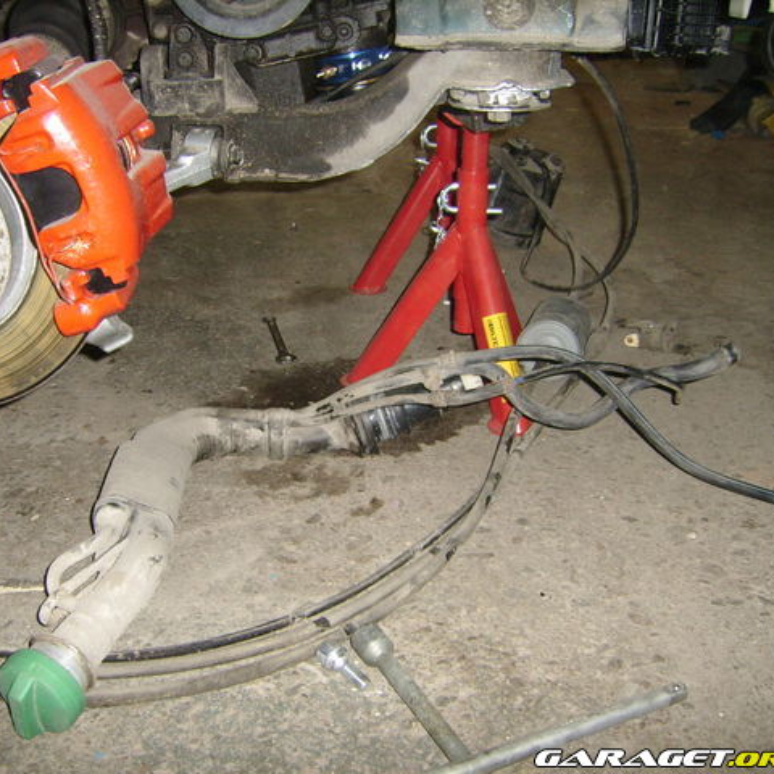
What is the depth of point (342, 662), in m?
0.811
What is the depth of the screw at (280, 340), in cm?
154.5
